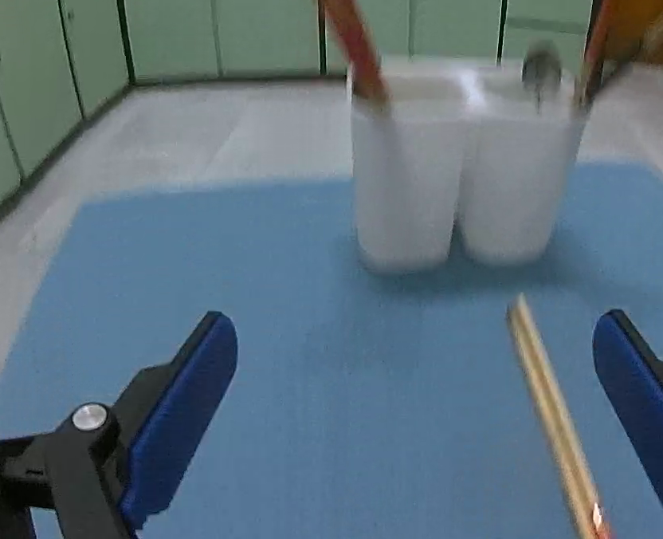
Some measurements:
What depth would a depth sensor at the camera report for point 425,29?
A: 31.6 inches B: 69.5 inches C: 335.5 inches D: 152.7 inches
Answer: B
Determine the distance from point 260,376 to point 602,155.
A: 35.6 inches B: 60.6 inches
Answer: B
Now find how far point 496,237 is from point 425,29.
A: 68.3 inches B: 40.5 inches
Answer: A
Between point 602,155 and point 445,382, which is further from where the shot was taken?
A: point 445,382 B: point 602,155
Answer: B
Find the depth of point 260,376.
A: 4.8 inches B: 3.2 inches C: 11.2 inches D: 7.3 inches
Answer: C
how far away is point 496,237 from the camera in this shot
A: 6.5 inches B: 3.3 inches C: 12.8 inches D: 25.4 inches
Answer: C
